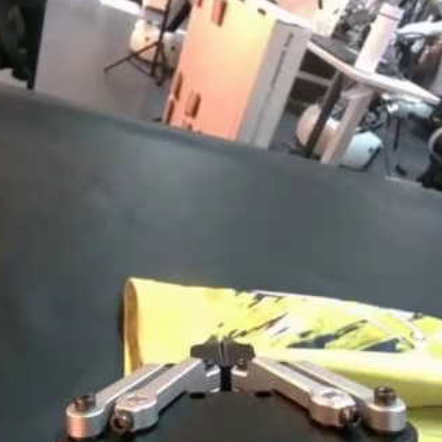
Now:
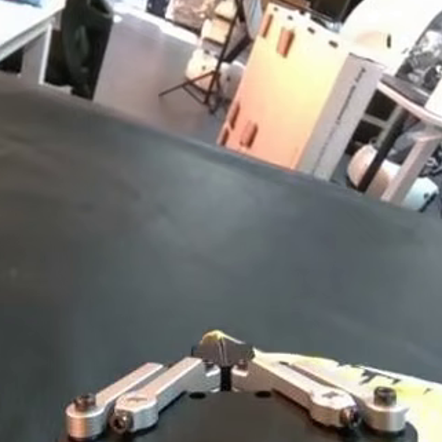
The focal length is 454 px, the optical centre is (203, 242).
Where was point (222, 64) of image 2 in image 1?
[164, 33]
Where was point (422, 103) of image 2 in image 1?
[352, 63]
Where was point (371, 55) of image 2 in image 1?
[297, 21]
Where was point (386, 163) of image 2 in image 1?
[330, 120]
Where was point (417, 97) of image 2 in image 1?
[348, 56]
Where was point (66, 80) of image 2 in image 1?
[5, 63]
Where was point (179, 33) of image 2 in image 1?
[120, 3]
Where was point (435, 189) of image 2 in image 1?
[379, 142]
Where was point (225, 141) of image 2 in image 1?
[171, 112]
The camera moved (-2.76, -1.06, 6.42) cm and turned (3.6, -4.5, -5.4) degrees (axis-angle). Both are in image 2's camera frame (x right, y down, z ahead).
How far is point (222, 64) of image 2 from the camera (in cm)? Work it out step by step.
Same point in image 1: (164, 33)
Lens distortion: small
Without the rotation = (164, 33) rotated by (-3.6, 4.5, 5.4) degrees = (218, 66)
Parallax in x = 218 - 222 = -4 px, too small to triangulate
Depth ≈ 354.1 cm
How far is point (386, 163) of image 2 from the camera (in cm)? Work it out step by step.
Same point in image 1: (330, 120)
Lens distortion: small
Without the rotation = (330, 120) rotated by (-3.6, 4.5, 5.4) degrees = (377, 162)
Parallax in x = 377 - 386 = -9 px, too small to triangulate
Depth ≈ 280.0 cm
